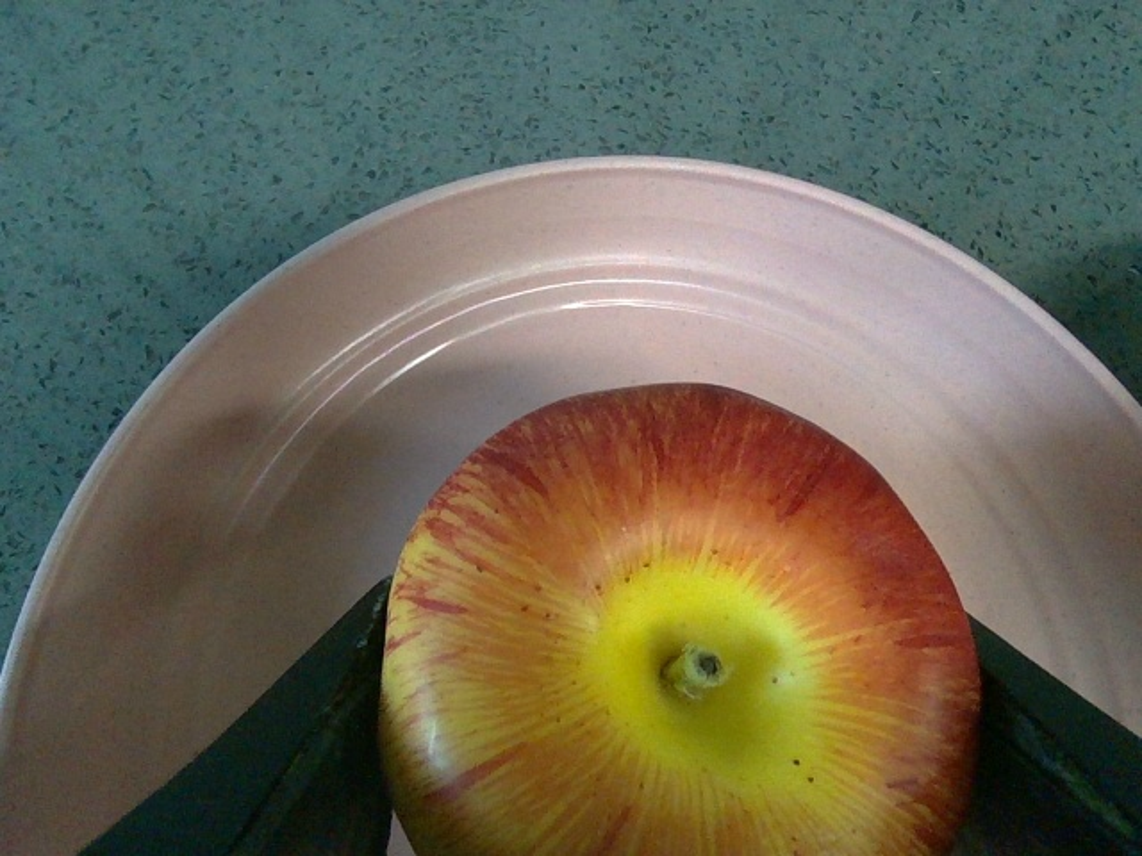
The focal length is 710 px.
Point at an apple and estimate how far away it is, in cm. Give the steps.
Position in the image: (678, 625)
Endpoints: (388, 620), (968, 620)
Span in pixels = 968 - 388 = 580 px
Actual span ≈ 6.1 cm
Distance from the camera = focal length · actual span / span in pixels = 710 · 6.1 / 580 = 7.5 cm
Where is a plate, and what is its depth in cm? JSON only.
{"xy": [359, 395], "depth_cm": 13.8}
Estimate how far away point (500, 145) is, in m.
0.179
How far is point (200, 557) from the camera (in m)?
0.123
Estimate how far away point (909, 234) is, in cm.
13.8
